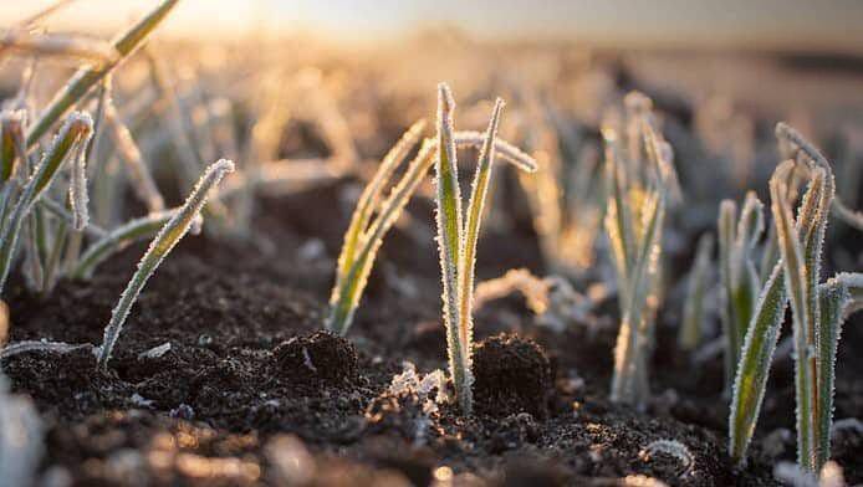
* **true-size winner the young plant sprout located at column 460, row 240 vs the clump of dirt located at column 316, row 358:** the young plant sprout
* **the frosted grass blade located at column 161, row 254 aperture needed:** 0.2in
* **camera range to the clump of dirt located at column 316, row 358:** 13.2in
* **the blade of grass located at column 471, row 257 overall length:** 3.2in
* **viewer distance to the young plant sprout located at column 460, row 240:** 13.2in
